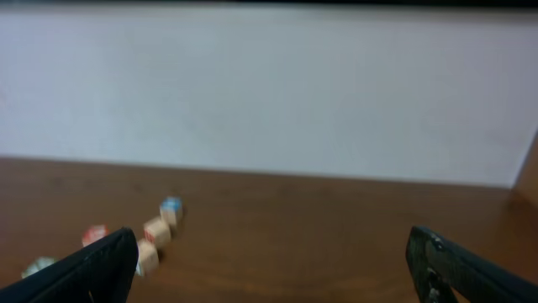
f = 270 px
Operator: Robot, how far are your fingertips from the cube at [148, 257]?
Robot: About 36.2 centimetres.
Operator: Is the block at [171, 206] beyond where the jaws end up after a 50 centimetres advance along their pointing direction?
Robot: No.
Operator: How far left/right must the TCP travel to sit in line with the block at [171, 206]?
Robot: 17.5 centimetres left.
